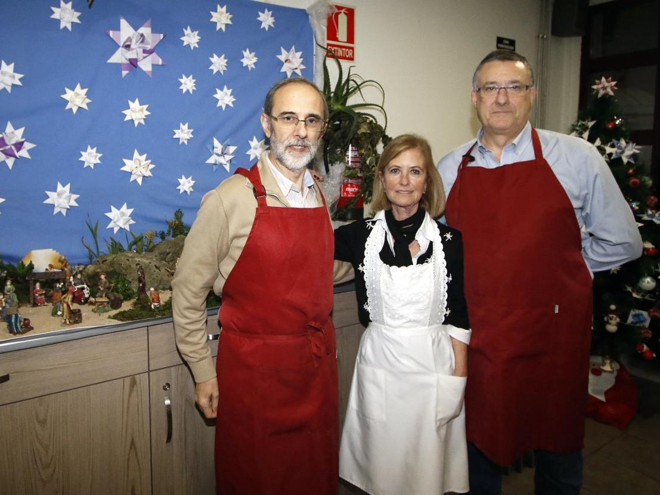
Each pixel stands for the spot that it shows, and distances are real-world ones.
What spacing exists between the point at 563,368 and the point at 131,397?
1.51 m

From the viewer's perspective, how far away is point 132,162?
84.8 inches

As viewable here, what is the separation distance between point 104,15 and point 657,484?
3.38 meters

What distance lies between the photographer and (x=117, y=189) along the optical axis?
214cm

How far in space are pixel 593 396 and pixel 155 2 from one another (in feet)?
10.9

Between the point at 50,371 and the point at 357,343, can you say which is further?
the point at 357,343

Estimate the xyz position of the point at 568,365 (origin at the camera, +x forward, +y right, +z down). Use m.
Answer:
(1.80, 0.86, 0.43)

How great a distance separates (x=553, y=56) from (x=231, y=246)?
367 centimetres

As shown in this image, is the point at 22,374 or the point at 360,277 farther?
the point at 360,277

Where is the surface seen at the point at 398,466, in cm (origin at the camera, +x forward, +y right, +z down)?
(165, 23, 73)

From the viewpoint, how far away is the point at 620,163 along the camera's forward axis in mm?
3109

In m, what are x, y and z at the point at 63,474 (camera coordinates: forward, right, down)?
(1.55, -0.83, 0.71)

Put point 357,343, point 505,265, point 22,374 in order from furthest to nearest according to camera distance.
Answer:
point 357,343 > point 505,265 > point 22,374

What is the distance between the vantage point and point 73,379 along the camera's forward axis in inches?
60.7

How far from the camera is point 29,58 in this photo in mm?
1899

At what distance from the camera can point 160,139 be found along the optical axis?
7.28ft

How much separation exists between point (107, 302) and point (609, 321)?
2.86m

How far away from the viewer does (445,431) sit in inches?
65.9

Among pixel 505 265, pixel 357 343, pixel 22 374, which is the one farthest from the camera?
pixel 357 343

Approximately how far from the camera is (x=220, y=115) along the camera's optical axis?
7.77 ft

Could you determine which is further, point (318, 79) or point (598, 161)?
point (318, 79)

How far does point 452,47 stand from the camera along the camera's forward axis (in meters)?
3.37

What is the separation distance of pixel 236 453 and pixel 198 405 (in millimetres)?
236
